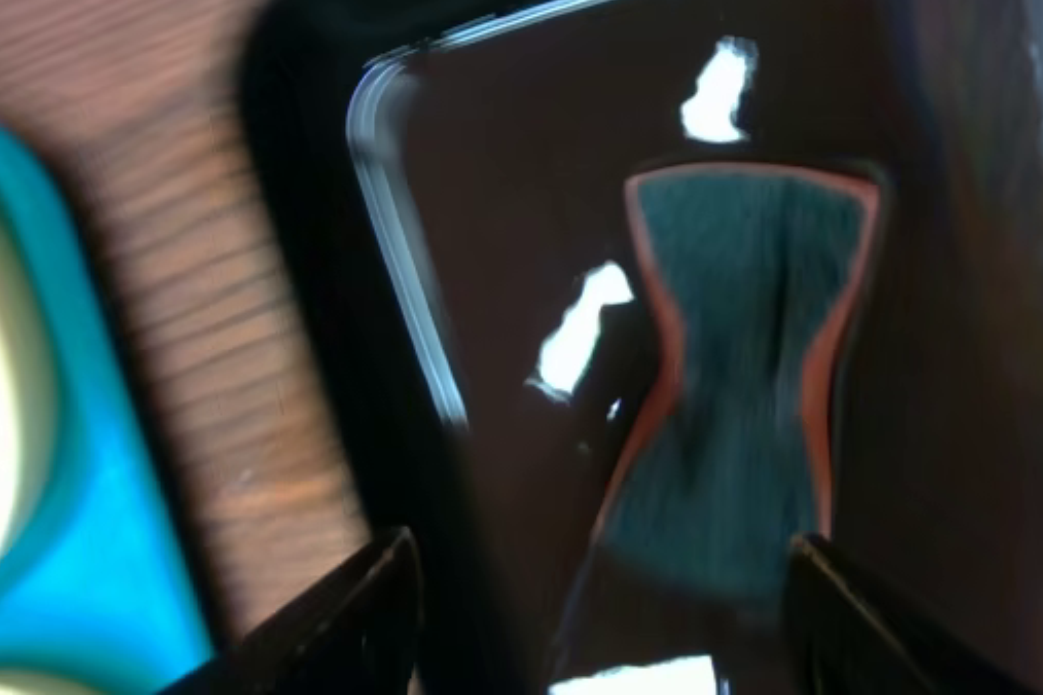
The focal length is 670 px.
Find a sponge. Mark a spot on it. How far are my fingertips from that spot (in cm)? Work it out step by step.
Where the fingertips would meet: at (597, 567), depth ≈ 9.5 cm
Sponge: at (753, 231), depth ≈ 13.1 cm
Ahead = object depth - fingertip depth = 13.1 - 9.5 = 3.6 cm
Right of the fingertips ≈ 3.1 cm
Down from the fingertips ≈ -5.3 cm
Straight-line distance = √(ahead² + right² + down²) = √(3.6² + 3.1² + (-5.3)²) = 7.1 cm
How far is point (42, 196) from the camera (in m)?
0.175
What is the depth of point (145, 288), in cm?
19.2
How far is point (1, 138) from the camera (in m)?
0.176
